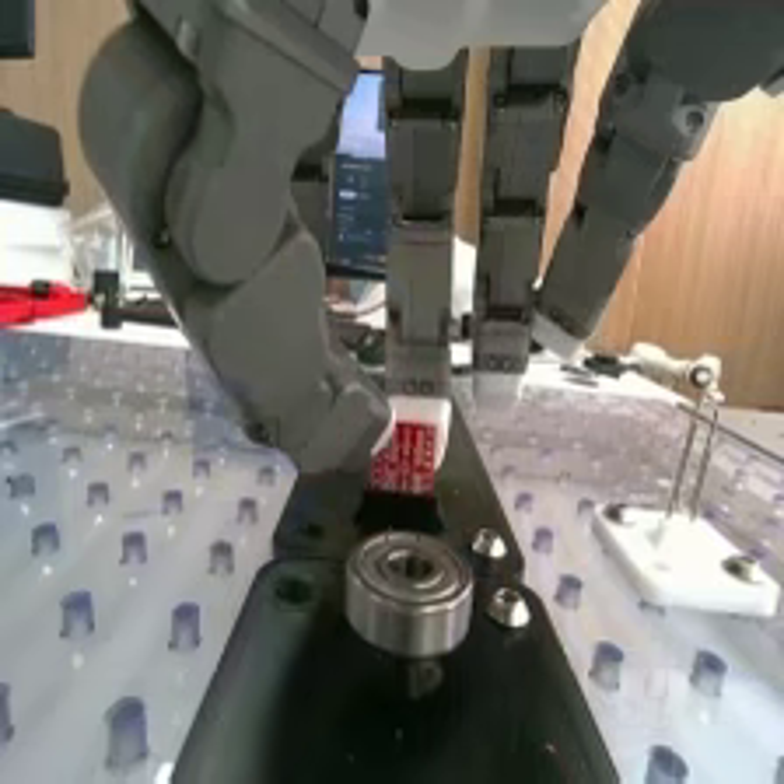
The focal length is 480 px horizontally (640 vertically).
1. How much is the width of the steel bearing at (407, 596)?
2.2 centimetres
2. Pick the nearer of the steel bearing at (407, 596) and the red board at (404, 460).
the steel bearing
